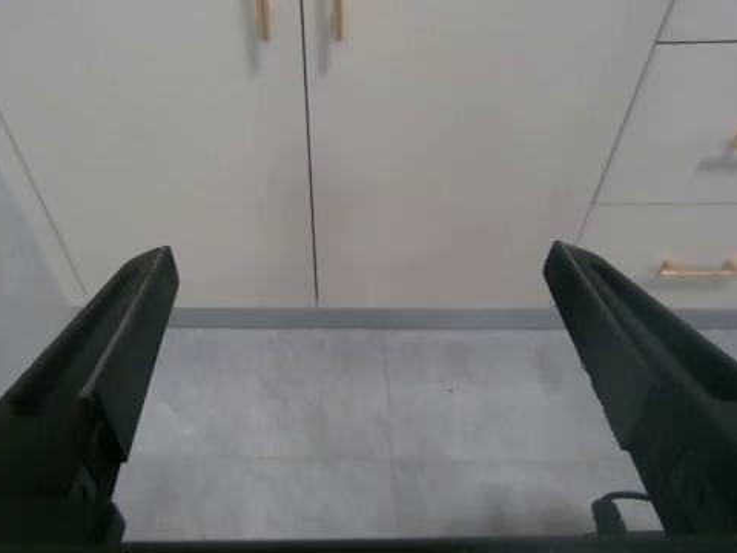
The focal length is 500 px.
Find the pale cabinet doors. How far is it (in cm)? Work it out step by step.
Position in the image: (453, 139)
Endpoints: (312, 154), (608, 154)
Size in the image = 608 - 312 = 296 px
Physical size ~ 40.4 cm
Depth = focal length * physical size / size in the image = 500 * 40.4 / 296 = 68.2 cm
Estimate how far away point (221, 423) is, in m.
0.88
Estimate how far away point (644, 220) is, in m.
0.76
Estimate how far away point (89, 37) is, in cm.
58.6
